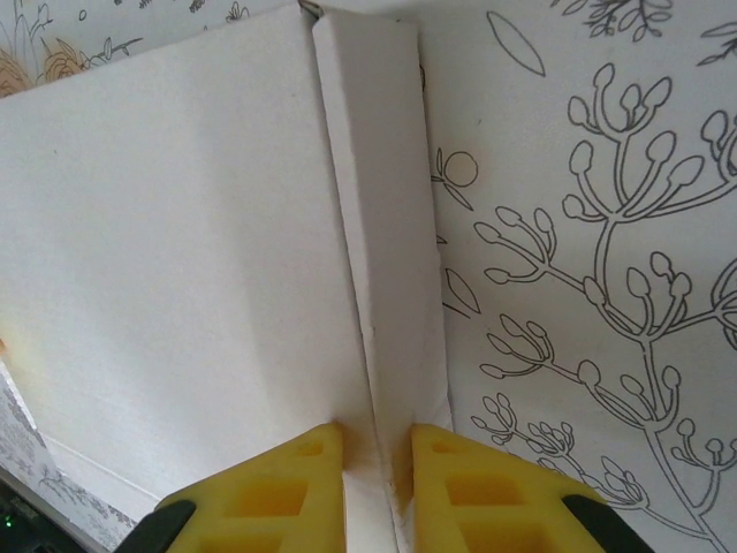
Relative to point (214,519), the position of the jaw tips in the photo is higher.
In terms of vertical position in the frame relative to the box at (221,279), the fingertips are further down.
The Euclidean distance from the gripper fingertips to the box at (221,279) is 4.7 cm.
